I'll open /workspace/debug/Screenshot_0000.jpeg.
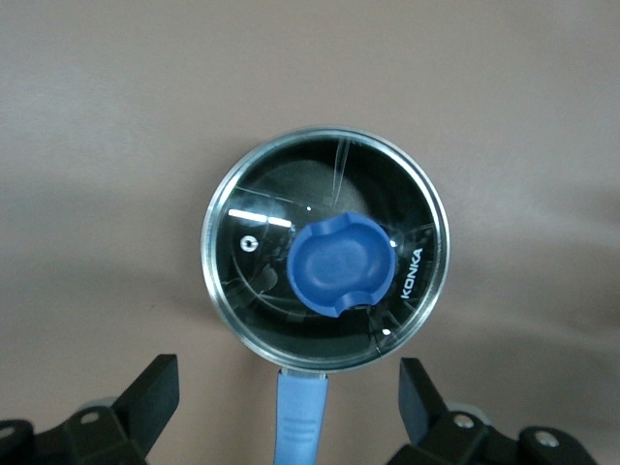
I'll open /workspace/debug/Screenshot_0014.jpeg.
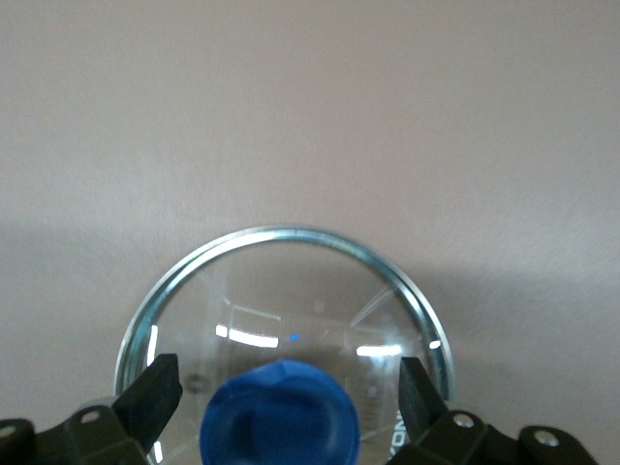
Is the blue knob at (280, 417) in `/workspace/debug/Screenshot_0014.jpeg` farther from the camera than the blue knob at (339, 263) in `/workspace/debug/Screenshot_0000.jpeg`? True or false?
false
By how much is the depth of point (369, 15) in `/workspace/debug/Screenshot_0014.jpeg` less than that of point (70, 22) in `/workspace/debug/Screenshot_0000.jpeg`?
9.8 cm
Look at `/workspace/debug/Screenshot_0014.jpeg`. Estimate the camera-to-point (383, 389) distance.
19.6 cm
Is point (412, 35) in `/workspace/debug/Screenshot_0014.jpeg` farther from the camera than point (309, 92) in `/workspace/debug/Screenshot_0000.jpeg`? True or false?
false
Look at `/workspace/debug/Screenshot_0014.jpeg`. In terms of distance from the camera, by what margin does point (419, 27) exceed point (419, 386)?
8.2 cm
